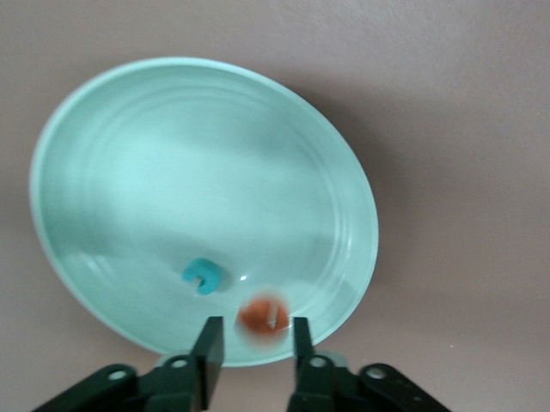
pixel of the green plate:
(189,162)
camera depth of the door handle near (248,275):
Can't see any door handle
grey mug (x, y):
Grey mug not found
